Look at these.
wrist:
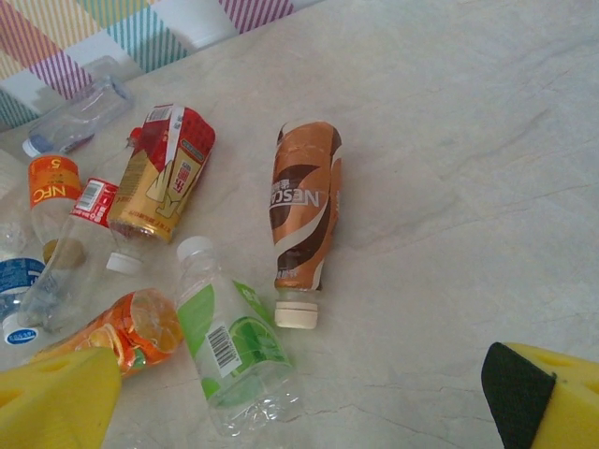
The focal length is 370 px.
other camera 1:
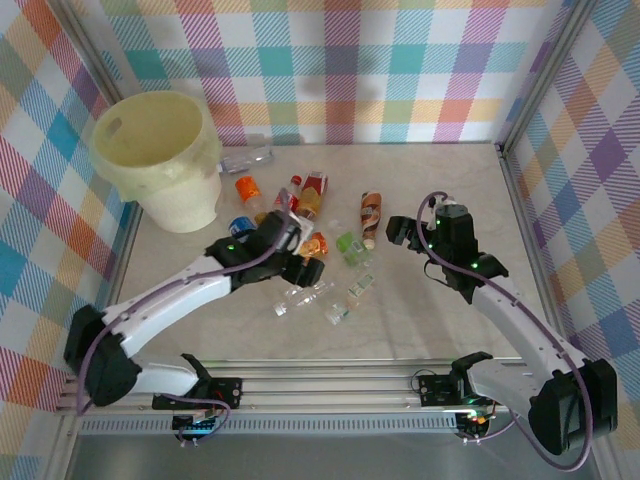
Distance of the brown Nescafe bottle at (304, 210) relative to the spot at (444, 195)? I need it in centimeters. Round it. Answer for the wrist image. approximately 11 cm
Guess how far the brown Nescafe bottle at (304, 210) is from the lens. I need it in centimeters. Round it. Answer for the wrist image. approximately 28 cm
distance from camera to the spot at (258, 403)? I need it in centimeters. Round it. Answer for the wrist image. approximately 24 cm
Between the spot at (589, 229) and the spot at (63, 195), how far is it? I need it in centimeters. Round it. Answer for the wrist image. approximately 52 cm
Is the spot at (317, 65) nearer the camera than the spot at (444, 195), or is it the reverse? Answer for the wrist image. the spot at (444, 195)
